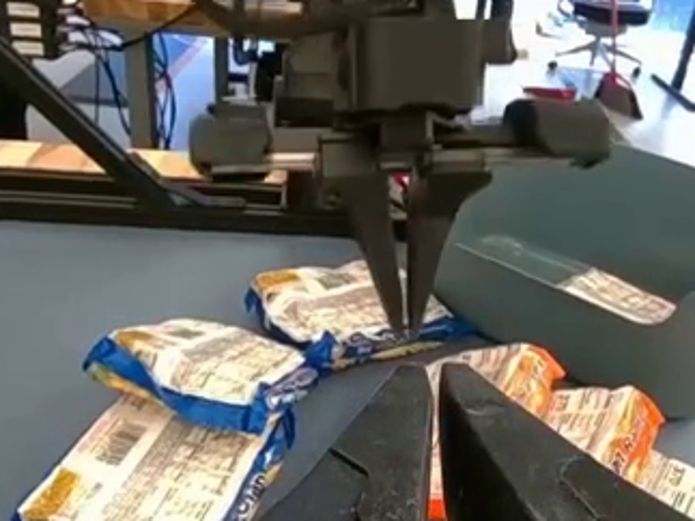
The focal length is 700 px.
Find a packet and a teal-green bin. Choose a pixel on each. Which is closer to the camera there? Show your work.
Packet: at (229, 379), depth: about 37.0 cm
Teal-green bin: at (640, 218), depth: about 58.5 cm
Compare the depths: 37.0 < 58.5
Closer: packet
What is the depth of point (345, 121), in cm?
29.8
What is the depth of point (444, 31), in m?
0.252
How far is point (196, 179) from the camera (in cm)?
70.7
